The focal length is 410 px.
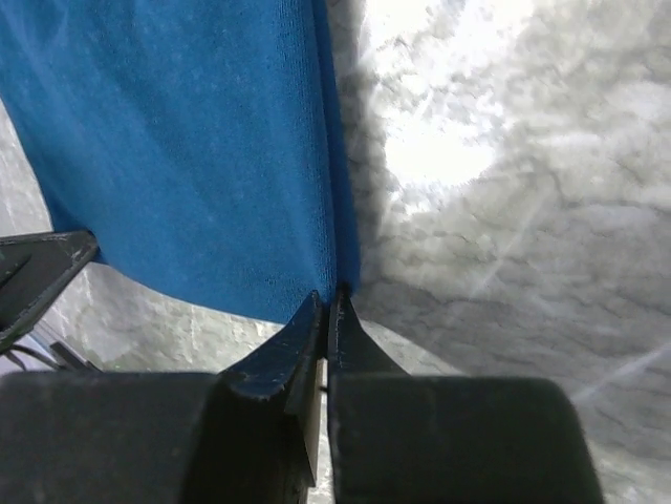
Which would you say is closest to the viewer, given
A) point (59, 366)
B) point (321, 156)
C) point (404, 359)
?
point (321, 156)

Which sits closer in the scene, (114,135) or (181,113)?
(181,113)

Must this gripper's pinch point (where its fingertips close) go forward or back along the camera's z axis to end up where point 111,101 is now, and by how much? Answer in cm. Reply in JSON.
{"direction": "forward", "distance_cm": 3.0}

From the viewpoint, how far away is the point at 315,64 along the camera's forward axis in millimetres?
114

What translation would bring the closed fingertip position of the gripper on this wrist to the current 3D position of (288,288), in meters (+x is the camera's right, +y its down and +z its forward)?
(-0.016, -0.003, 0.012)

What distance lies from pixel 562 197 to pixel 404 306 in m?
0.061

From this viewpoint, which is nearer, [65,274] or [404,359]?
[404,359]

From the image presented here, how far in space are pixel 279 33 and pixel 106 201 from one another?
0.163 metres

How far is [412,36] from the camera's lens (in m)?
0.100

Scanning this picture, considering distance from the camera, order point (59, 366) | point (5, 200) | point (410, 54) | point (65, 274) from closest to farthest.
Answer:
point (410, 54), point (65, 274), point (5, 200), point (59, 366)

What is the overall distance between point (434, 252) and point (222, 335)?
0.486 feet

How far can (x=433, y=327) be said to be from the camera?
0.134m

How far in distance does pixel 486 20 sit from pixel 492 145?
27 mm

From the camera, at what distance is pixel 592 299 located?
100 millimetres

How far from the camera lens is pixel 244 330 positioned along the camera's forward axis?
0.209 metres

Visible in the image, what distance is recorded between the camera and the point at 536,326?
11.2cm

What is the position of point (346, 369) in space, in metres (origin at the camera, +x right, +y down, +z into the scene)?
(0.000, 0.023, 0.080)

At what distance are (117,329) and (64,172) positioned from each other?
0.150 meters

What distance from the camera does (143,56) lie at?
15.4cm

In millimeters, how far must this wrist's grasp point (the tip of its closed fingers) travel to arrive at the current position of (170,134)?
93

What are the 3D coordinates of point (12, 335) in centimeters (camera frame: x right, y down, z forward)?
(-19.2, 4.9, 23.6)

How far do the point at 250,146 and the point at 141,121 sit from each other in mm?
64

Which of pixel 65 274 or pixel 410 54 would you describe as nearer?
pixel 410 54

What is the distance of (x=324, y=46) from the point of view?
113 millimetres

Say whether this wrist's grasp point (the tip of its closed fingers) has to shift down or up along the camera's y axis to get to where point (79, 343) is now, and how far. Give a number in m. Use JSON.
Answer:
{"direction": "down", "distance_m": 0.084}

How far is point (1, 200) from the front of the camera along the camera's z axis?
0.390 m

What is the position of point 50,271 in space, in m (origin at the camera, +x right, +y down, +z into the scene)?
(-0.175, 0.013, 0.243)
